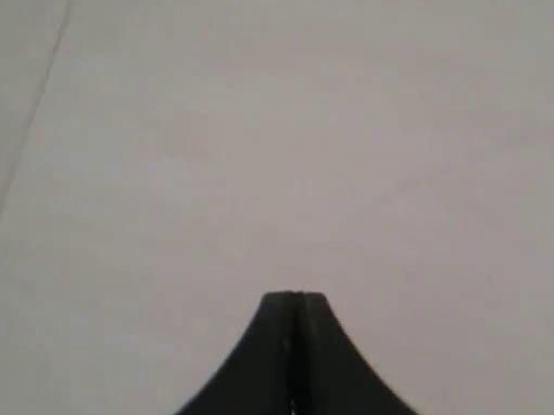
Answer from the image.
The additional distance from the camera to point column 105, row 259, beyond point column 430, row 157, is 52 mm.
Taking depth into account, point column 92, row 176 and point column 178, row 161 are 63 mm apart.
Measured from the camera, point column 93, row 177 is 358 mm away.
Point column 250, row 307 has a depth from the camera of 322 mm.
